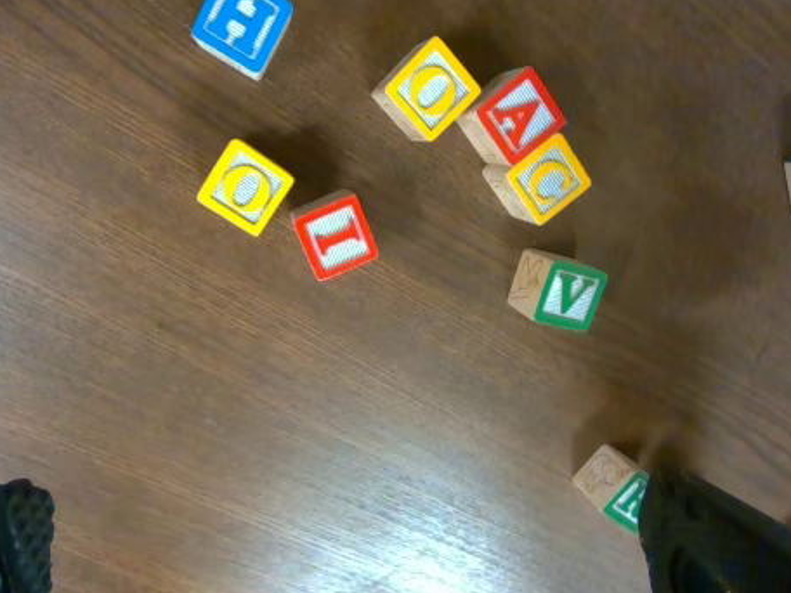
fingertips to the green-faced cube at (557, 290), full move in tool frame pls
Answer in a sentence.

Move the gripper 107 millimeters right, 35 millimeters down and 170 millimeters forward.

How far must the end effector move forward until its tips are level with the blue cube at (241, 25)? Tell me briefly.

About 173 millimeters.

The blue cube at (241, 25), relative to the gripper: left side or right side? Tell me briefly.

Left, as far as I can tell.

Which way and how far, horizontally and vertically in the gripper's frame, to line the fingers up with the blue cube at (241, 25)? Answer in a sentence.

The alignment correction needed for the blue cube at (241, 25) in the gripper's own frame is 33 millimeters left and 76 millimeters up.

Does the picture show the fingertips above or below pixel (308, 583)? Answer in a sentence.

In the picture, the fingertips are above pixel (308, 583).

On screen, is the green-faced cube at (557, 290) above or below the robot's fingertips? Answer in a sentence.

In the photo, the green-faced cube at (557, 290) is above the robot's fingertips.

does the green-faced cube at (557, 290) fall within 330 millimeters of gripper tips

Yes

